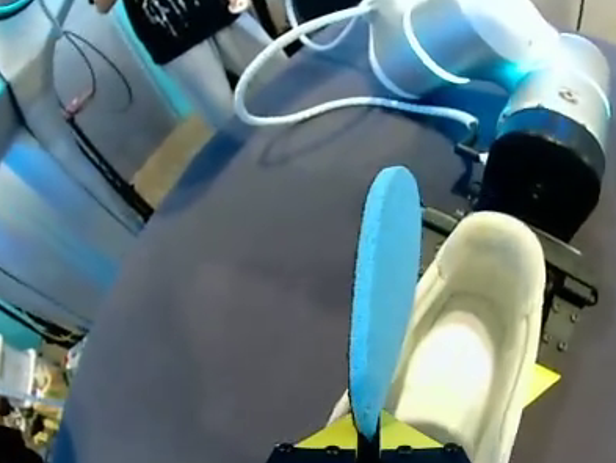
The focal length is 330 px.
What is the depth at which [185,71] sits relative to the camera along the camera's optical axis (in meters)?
1.067

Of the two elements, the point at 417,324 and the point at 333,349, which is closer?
the point at 417,324

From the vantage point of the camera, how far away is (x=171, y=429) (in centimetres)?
22.9

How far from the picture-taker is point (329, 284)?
257 millimetres

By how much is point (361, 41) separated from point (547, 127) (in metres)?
0.477

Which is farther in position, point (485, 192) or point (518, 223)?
point (485, 192)

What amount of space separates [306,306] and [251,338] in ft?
0.170

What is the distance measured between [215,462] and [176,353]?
10.3cm

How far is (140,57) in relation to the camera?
5.912ft

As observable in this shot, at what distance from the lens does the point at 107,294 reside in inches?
13.72

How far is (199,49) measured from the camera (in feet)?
3.393

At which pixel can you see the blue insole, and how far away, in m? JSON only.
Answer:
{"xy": [384, 273], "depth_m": 0.101}

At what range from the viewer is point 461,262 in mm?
128

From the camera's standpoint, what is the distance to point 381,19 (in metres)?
0.295

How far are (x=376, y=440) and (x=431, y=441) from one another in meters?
0.020

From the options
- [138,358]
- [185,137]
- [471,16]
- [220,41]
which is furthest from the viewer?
[185,137]

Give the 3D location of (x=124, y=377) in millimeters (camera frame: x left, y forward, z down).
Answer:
(194, 275, 133)

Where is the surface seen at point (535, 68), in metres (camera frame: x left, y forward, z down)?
(-0.189, 0.219, -0.160)
